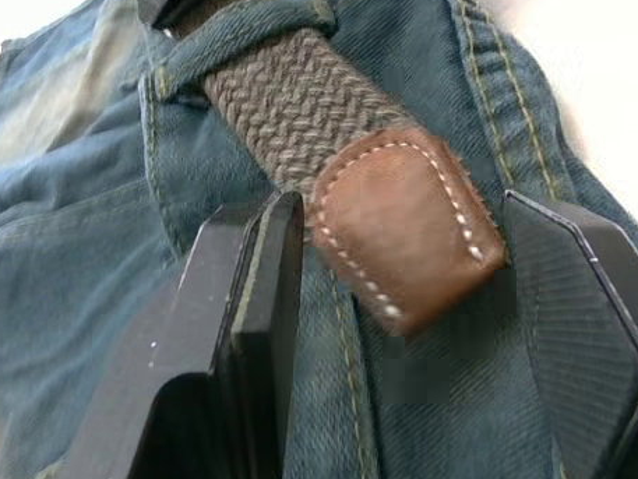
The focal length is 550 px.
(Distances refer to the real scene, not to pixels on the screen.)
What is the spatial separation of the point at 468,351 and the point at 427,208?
0.03 metres

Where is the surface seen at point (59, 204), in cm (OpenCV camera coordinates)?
(-10.8, -1.5, 23.5)

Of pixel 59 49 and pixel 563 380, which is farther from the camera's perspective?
pixel 59 49

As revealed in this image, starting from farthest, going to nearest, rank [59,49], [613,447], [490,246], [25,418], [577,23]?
1. [59,49]
2. [25,418]
3. [577,23]
4. [490,246]
5. [613,447]

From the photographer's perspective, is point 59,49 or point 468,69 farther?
point 59,49

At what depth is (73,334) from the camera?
195mm

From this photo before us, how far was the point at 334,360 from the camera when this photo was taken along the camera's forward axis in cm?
12.0

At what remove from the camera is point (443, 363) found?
0.11m

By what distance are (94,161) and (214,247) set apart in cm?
18.6

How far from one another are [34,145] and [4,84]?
160 millimetres

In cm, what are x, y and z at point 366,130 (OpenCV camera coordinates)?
(1.0, -2.4, 11.9)

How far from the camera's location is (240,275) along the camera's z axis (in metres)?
0.07

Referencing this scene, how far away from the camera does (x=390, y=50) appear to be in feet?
0.51

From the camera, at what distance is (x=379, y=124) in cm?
11.9

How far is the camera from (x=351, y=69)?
13.1 cm

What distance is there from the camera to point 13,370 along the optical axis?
0.666ft

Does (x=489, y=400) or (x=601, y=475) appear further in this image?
(x=489, y=400)

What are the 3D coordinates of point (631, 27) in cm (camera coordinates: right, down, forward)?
(7.2, -4.9, 11.7)

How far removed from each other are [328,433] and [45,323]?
0.14 metres

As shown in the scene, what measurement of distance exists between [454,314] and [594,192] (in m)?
0.04

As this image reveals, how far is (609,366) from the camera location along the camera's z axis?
61 mm

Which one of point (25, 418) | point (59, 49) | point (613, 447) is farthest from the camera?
point (59, 49)
